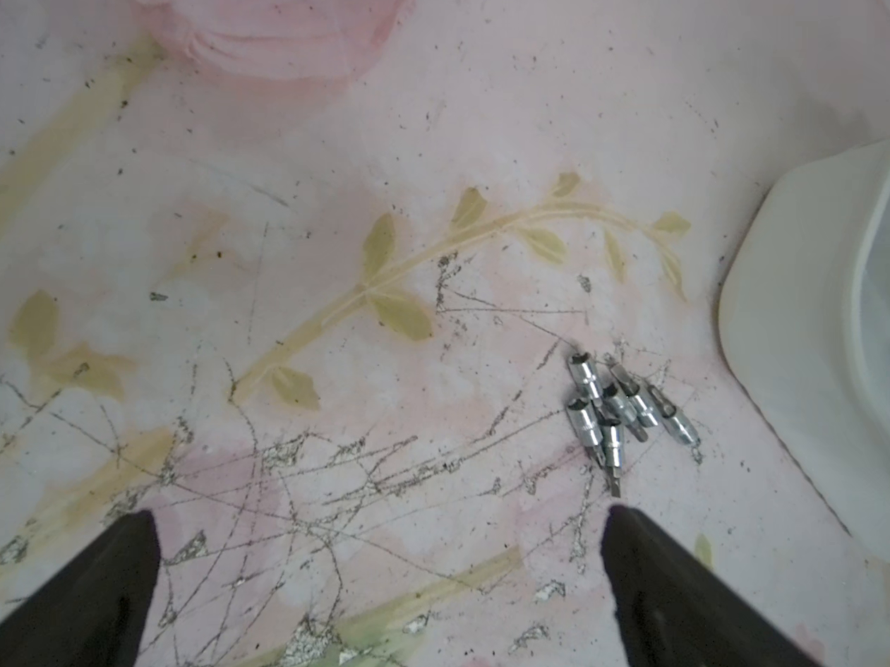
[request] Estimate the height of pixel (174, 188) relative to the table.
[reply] 0.0cm
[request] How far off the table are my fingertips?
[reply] 8.0cm
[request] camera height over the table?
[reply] 17.1cm
